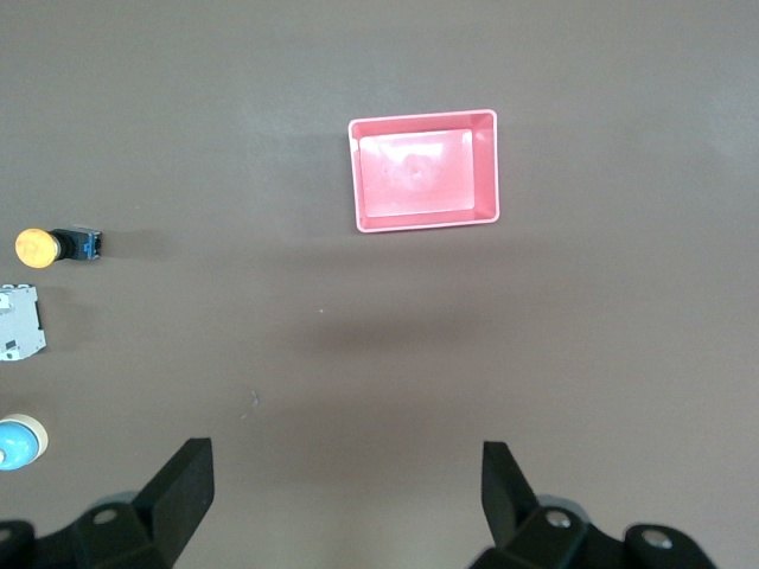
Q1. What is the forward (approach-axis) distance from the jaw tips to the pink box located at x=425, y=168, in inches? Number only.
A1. 14.7

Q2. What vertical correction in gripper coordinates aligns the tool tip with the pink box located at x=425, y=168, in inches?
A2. 5.9 up

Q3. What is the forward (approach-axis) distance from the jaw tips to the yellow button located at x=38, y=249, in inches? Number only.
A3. 11.4

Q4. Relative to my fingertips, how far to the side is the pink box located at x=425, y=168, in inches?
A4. 2.4 to the right

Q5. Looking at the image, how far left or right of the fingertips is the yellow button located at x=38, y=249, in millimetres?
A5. 320 to the left

